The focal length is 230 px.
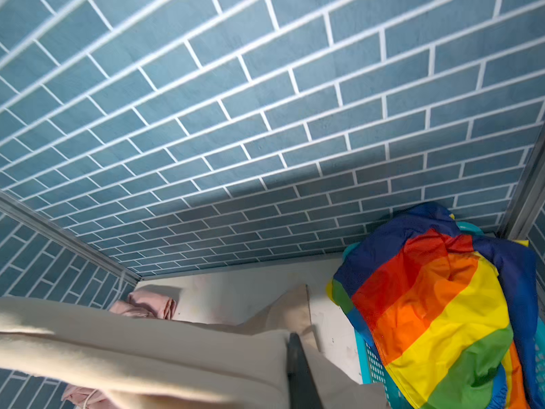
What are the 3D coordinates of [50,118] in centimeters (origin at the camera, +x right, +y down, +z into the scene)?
(-41.9, -15.2, 45.7)

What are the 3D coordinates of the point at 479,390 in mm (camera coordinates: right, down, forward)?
(297, 250, 309)

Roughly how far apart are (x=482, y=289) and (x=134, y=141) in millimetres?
674

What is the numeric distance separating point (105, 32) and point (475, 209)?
72.0 cm

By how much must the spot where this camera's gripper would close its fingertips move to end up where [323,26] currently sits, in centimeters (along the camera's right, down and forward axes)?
(6.4, -26.8, 20.9)

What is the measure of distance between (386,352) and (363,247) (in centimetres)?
18.6

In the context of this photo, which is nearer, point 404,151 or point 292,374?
point 292,374

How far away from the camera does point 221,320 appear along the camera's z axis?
0.666 metres

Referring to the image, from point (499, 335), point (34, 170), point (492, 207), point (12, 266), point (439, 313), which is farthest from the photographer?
point (12, 266)

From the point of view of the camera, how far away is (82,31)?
345 mm

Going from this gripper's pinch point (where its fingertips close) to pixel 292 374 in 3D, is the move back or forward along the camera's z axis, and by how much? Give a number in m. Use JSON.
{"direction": "back", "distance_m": 0.023}

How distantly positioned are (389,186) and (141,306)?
839mm

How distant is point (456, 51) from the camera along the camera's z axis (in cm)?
29.8

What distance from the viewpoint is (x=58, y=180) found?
23.11 inches

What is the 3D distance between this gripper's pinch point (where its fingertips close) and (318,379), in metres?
0.029

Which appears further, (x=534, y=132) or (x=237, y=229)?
(x=237, y=229)

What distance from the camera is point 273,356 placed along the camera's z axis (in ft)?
0.257

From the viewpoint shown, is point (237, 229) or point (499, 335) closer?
point (499, 335)

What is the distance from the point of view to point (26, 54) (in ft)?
1.237

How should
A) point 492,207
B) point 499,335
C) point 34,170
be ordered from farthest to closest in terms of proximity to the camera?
point 34,170 > point 492,207 > point 499,335

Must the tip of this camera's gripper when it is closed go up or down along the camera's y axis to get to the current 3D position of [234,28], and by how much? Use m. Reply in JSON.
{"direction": "up", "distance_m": 0.274}

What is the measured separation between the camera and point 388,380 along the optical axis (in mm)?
414

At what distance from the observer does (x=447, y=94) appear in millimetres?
336

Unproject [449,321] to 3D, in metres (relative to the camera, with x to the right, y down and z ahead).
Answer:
(0.302, 0.187, 0.376)

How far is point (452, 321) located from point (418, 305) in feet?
0.199

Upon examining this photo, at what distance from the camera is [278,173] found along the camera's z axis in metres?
0.490

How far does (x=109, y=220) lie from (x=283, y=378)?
78.6cm
